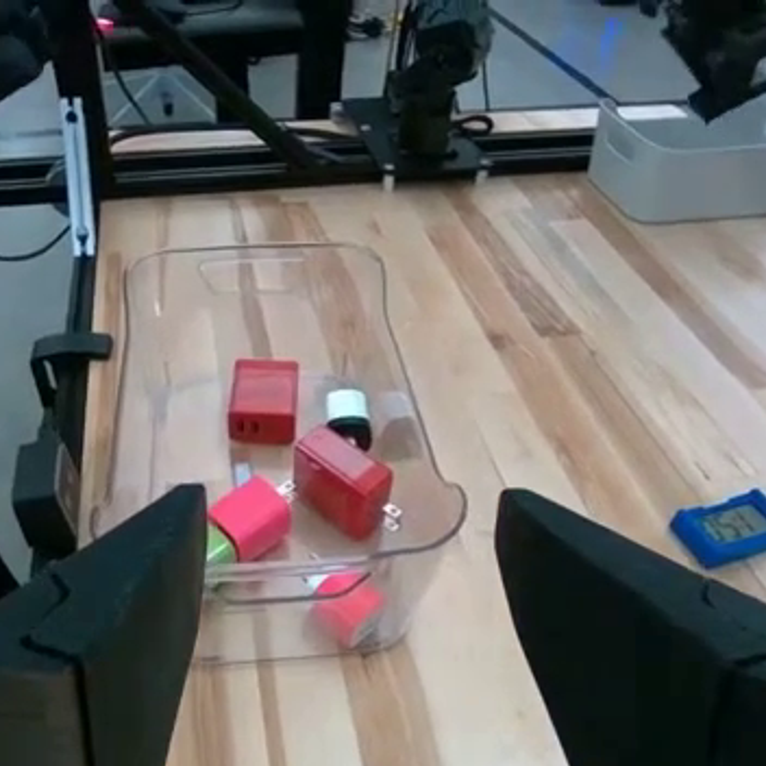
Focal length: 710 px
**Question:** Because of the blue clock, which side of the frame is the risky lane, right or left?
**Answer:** right

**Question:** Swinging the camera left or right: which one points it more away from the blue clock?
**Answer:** left

